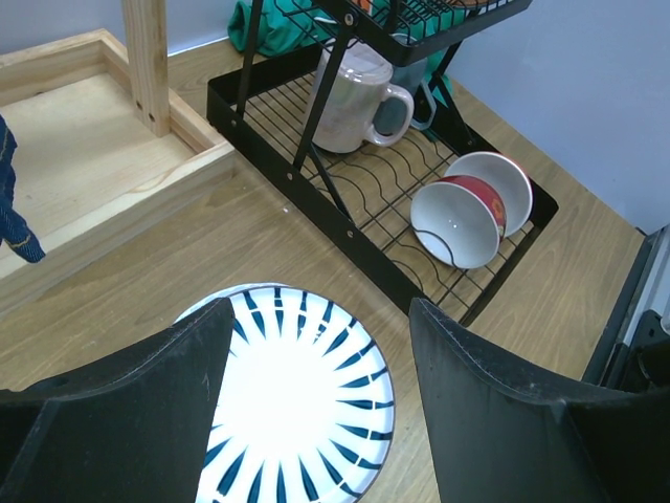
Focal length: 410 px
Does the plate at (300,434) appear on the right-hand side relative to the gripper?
no
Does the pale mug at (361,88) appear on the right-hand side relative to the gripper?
yes
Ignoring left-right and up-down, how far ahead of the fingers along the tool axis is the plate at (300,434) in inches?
Roughly 1.0 inches.
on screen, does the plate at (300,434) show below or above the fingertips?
Below.
